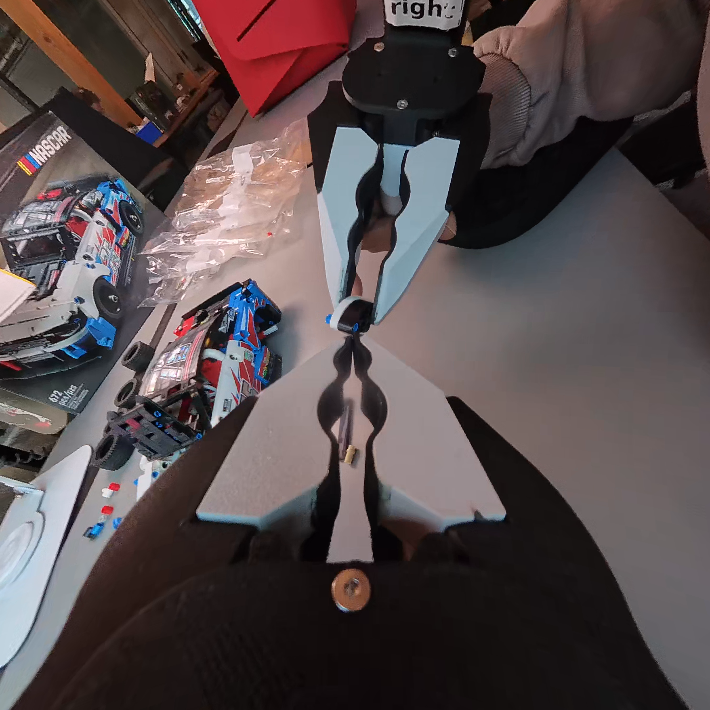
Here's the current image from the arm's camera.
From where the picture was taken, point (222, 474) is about 7 cm away.
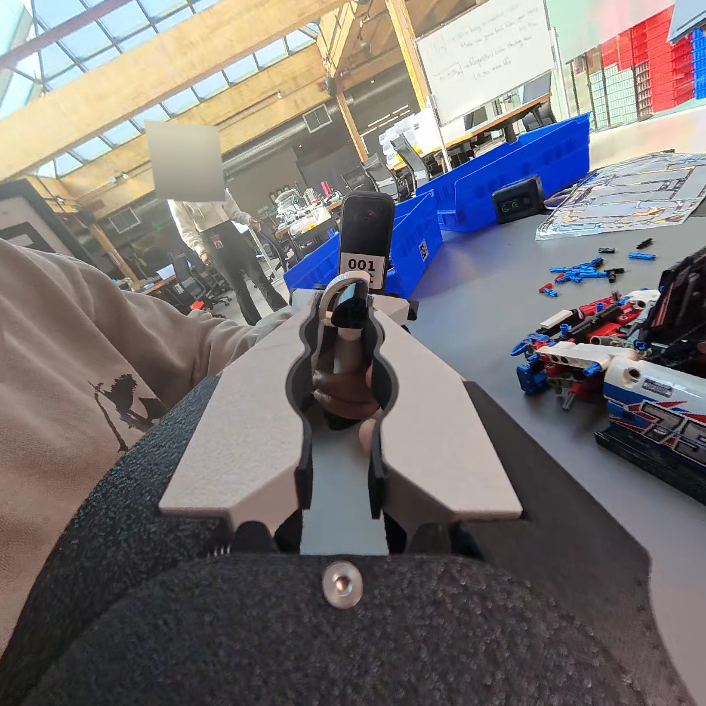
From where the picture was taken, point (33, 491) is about 19 cm away.
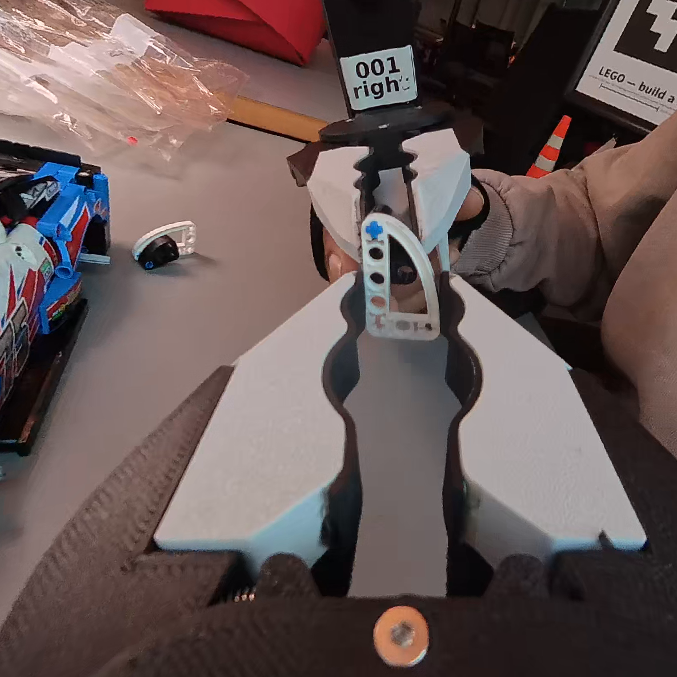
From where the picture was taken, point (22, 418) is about 20 cm away.
